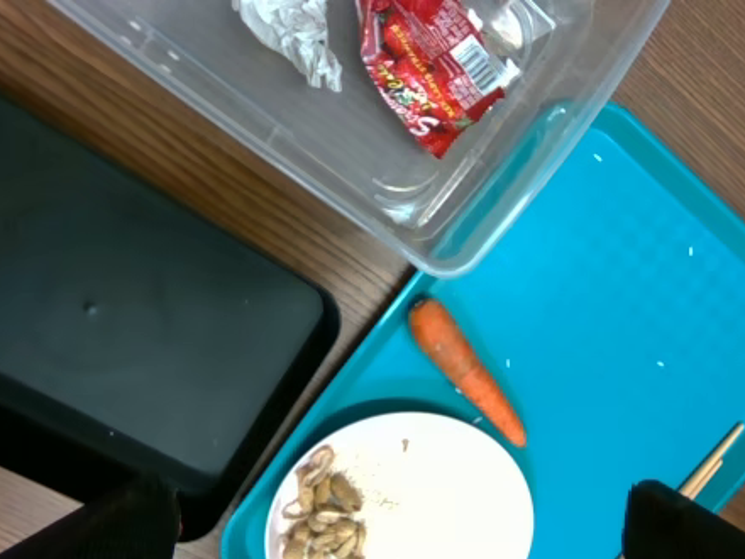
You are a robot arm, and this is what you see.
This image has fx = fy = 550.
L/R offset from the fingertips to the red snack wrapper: Right: 20 millimeters.
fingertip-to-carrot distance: 250 millimeters.
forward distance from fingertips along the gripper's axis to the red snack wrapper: 268 millimeters.
